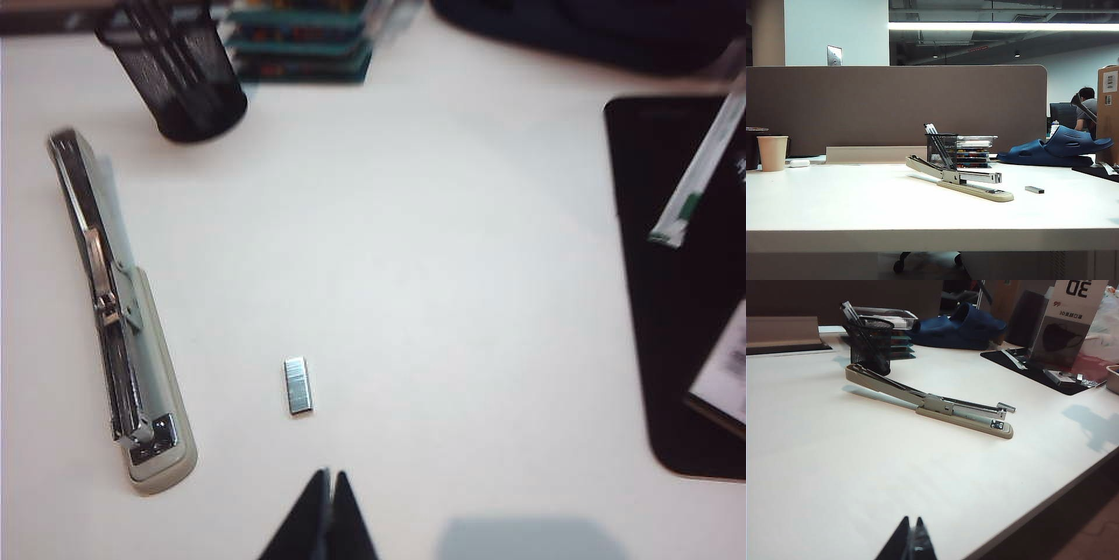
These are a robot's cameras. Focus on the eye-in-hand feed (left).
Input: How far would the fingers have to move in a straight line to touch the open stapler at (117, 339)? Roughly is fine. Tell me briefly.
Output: 28 cm, roughly.
